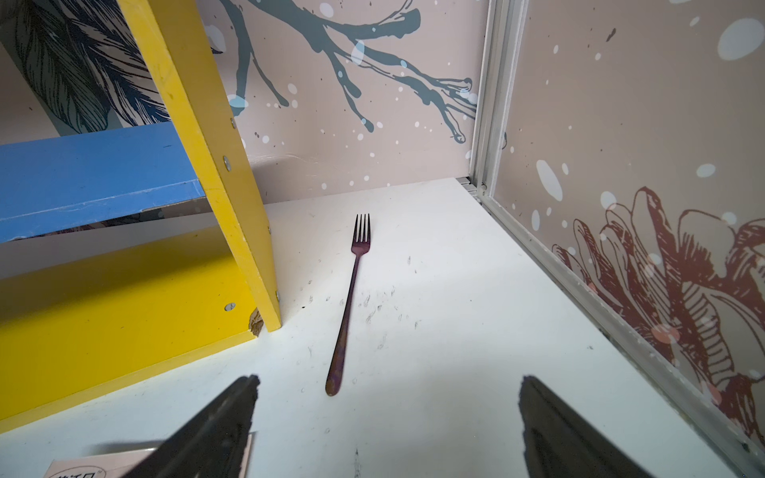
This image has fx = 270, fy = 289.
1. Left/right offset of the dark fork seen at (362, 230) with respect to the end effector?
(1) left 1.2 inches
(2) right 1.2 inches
(1)
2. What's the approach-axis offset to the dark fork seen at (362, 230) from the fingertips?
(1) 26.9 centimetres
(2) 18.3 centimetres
(1)
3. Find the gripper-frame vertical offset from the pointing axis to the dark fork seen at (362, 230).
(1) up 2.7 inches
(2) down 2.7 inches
(2)
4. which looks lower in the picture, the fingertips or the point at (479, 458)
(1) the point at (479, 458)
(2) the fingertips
(1)
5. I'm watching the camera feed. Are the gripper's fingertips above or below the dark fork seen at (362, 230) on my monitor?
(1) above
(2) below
(2)
